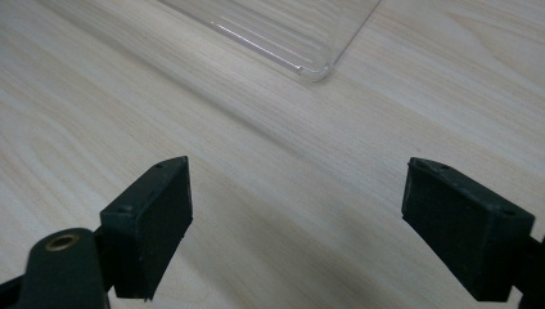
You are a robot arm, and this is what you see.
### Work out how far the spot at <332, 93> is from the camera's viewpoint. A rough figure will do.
Around 15 cm.

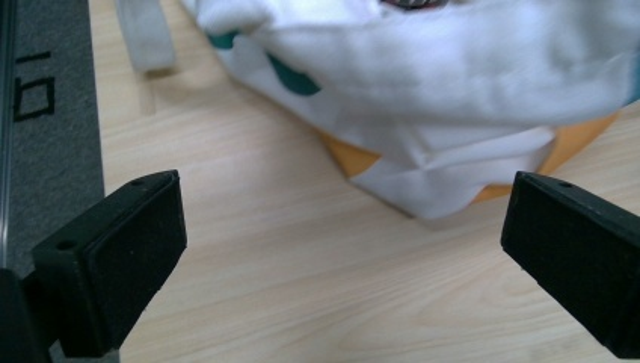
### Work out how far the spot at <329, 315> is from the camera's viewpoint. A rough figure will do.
Around 17 cm.

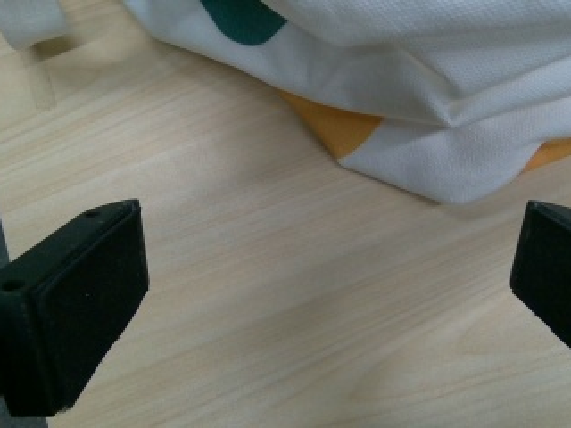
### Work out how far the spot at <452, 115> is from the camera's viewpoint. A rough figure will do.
Around 11 cm.

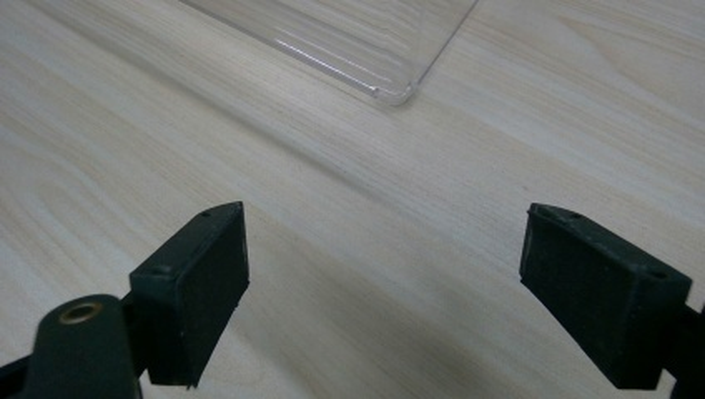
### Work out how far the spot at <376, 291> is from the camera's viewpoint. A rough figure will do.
Around 13 cm.

